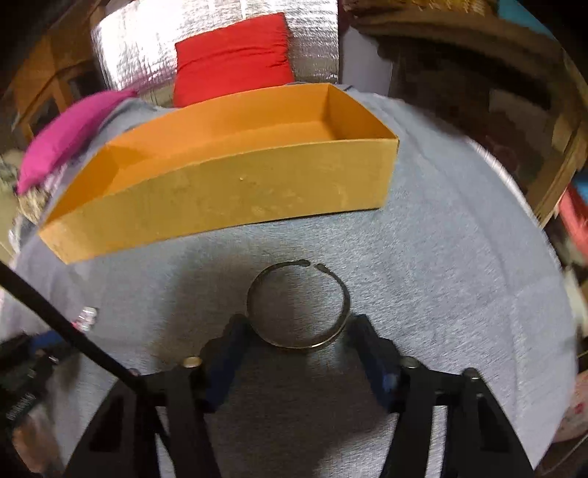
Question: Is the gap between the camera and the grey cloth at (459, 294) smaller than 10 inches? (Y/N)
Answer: Y.

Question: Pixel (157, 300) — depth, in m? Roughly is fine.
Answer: 0.14 metres.

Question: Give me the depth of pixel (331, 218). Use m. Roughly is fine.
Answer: 0.17 metres.

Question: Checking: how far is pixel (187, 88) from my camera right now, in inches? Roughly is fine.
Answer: 20 inches.

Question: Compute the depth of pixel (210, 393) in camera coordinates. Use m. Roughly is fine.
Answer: 0.07 metres.

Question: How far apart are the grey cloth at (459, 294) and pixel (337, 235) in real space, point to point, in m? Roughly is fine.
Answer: 0.10 metres.

